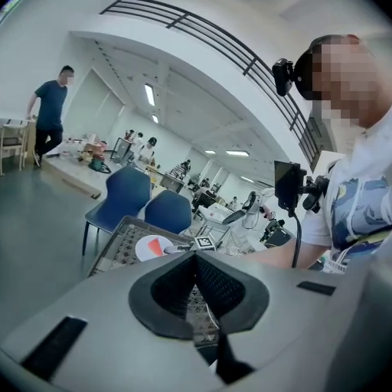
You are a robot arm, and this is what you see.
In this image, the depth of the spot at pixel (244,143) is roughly 131 inches.
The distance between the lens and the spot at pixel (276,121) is 67 inches.
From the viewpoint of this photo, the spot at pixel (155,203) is 38 inches away.
